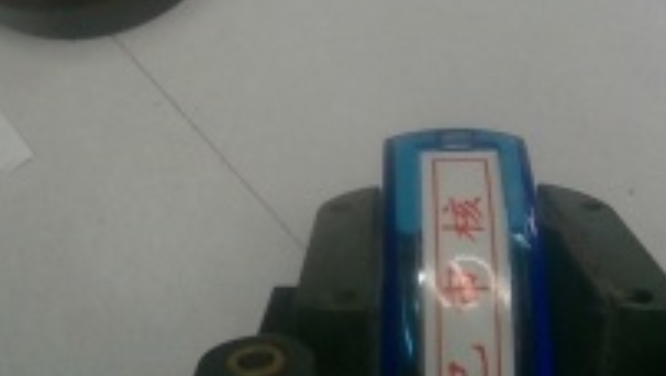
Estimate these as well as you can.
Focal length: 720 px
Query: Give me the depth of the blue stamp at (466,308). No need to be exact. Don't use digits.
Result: Eight centimetres.
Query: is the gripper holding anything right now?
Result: yes, it looks like it
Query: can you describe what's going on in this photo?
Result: a dark gripper has a shiny blue plastic object between its jaws, with a white label showing red chinese characters. behind it is a plain pale surface with a thin dark line running across it. part of a dark rounded object shows at the top left, with a bit of something white at the left edge.
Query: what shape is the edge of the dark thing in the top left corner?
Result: the part you can see has a rounded, curved edge.
